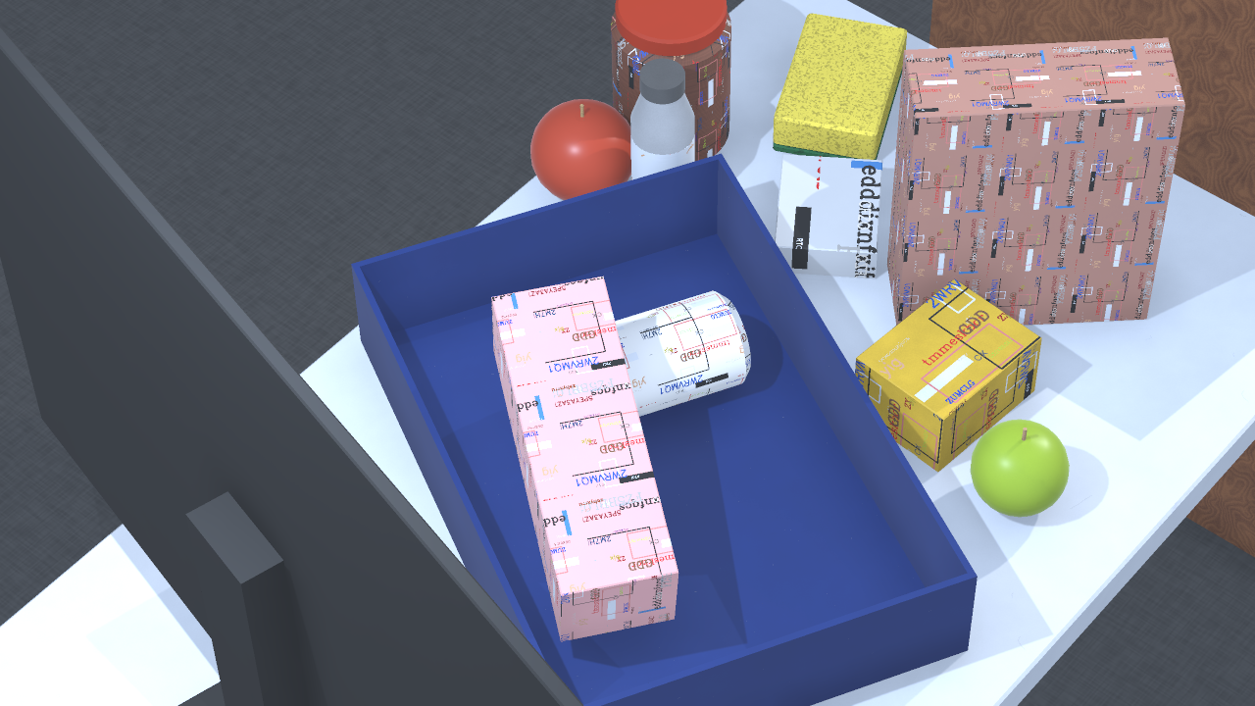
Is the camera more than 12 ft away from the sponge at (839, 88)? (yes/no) No
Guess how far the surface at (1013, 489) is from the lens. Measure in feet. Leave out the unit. 5.9
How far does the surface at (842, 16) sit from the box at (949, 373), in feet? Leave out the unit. 1.3
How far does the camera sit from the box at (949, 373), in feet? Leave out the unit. 6.0
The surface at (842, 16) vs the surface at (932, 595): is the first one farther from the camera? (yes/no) Yes
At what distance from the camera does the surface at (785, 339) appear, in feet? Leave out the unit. 6.3
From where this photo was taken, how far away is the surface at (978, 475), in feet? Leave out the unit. 5.9
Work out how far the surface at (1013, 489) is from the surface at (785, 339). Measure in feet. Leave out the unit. 0.7
